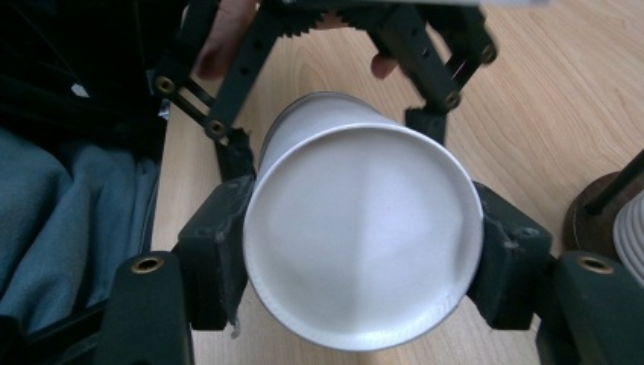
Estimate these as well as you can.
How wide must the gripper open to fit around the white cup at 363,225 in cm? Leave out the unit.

5.6

